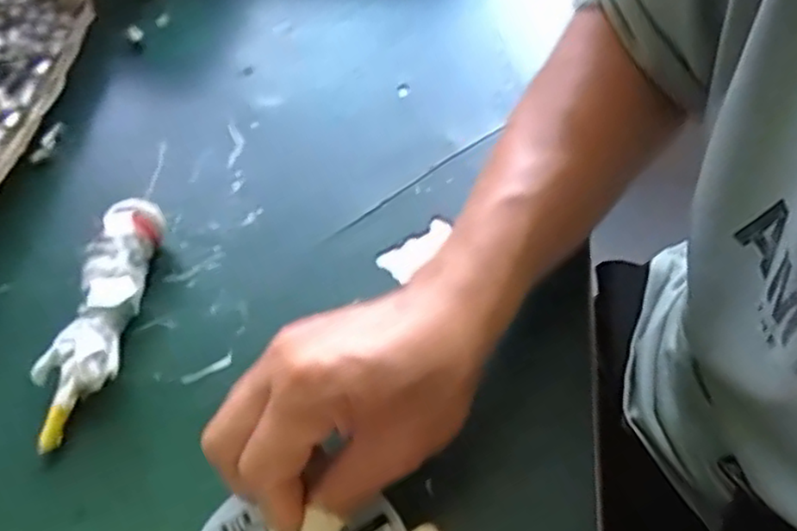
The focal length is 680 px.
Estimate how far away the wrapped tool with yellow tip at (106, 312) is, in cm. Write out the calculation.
Edge pixels: (154, 205), (38, 454)
Actual size ≈ 15.4 cm
Size in the image = √((154 − 38)² + (454 − 205)²) = 275 px
Depth = focal length × actual size ÷ size in the image = 680 × 15.4 ÷ 275 = 38.1 cm
